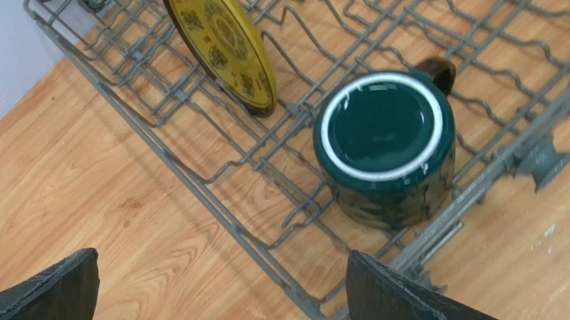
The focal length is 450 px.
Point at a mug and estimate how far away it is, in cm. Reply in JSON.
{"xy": [386, 122], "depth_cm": 27.0}
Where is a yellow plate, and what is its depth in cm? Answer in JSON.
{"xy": [215, 28], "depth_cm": 36.0}
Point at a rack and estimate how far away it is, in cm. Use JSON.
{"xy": [537, 20], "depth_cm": 34.0}
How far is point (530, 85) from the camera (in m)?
0.33
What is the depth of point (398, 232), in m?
0.33
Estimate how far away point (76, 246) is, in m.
0.46
